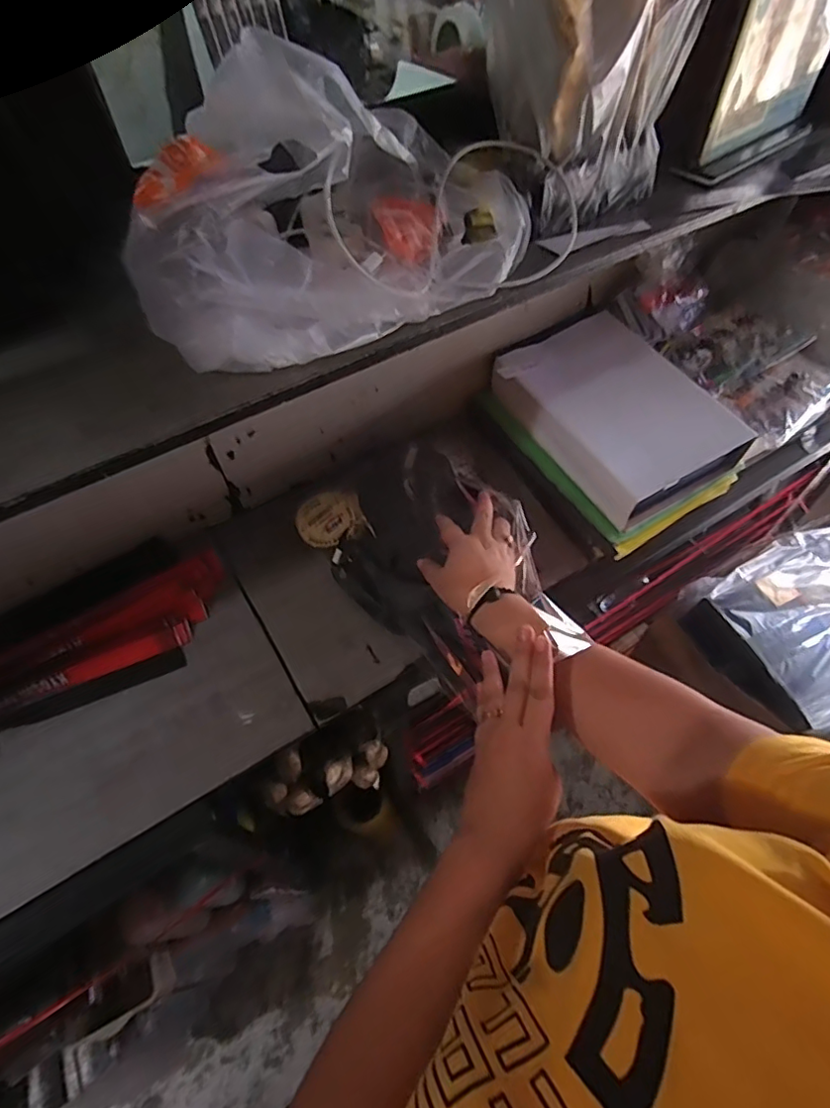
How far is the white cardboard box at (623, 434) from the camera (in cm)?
75.5
